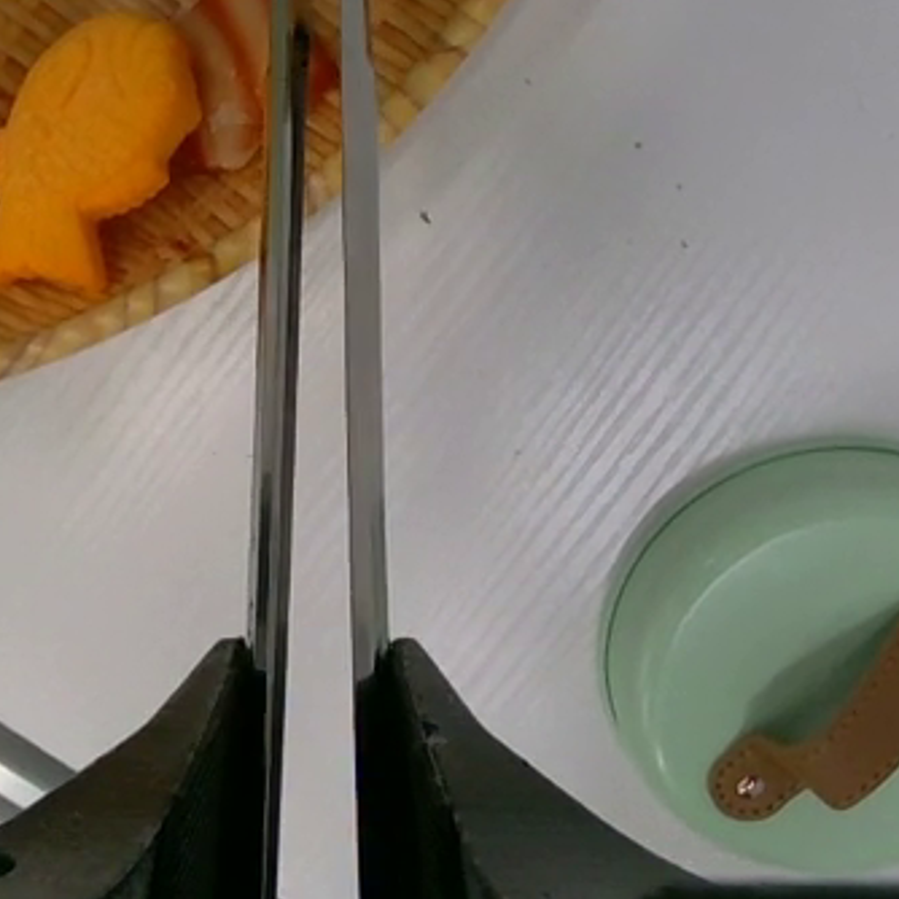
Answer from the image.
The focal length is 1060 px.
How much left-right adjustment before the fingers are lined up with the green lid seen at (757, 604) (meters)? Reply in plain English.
Close to 0.099 meters to the right.
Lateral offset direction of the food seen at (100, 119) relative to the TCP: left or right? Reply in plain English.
I'm going with left.
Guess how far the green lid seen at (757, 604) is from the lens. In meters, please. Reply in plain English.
The camera is 0.240 meters from the green lid seen at (757, 604).
